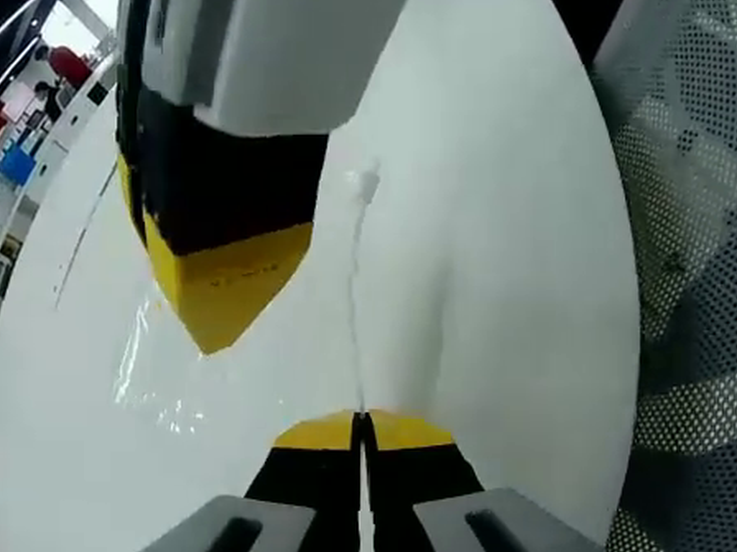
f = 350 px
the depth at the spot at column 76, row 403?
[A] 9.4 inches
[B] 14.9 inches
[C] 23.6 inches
A
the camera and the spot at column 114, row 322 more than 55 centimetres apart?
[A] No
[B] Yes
A
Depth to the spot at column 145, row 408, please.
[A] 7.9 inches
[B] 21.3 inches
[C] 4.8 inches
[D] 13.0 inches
A
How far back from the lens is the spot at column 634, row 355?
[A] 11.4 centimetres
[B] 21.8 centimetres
A
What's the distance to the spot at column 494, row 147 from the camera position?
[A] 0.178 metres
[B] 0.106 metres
A
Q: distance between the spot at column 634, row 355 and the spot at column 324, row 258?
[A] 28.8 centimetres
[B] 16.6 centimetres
B
